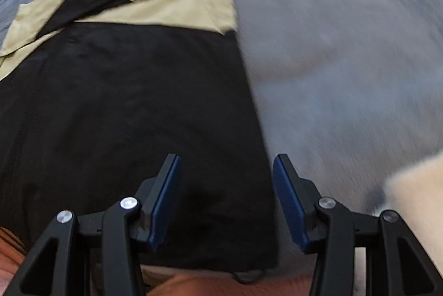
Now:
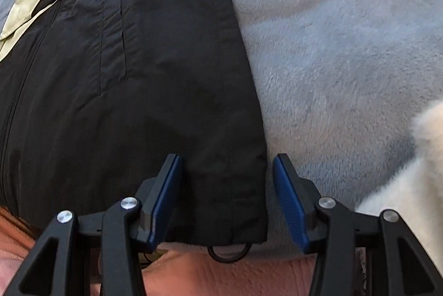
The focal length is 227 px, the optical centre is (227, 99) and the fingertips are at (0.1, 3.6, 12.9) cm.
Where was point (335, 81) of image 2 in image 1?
[328, 143]
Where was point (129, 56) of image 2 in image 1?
[151, 111]
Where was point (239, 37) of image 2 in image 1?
[250, 100]
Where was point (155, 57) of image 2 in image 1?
[177, 116]
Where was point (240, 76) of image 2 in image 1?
[254, 139]
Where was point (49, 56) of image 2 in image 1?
[61, 91]
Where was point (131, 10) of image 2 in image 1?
[149, 63]
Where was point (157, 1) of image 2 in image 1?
[175, 57]
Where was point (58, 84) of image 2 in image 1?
[75, 124]
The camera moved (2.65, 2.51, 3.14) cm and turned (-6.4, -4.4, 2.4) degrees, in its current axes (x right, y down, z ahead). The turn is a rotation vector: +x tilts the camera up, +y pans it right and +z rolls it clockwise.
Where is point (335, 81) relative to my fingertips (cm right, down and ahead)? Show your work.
Match in image 1: (328, 143)
Lens distortion: too large to triangulate
Depth ≈ 13.6 cm
Right of the camera ≈ 7.1 cm
Down from the camera ≈ -1.2 cm
Offset = (right, down, depth) - fingertips = (7.1, -1.2, 13.6) - (0.1, 3.6, 12.9) = (7.0, -4.8, 0.7) cm
Is that point where the fingertips would close? no
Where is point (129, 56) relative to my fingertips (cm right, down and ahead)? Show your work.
Match in image 1: (151, 111)
Lens distortion: too large to triangulate
Depth ≈ 16.7 cm
Right of the camera ≈ -7.8 cm
Down from the camera ≈ -3.4 cm
Offset = (right, down, depth) - fingertips = (-7.8, -3.4, 16.7) - (0.1, 3.6, 12.9) = (-7.9, -7.0, 3.8) cm
Is that point where the fingertips would close? no
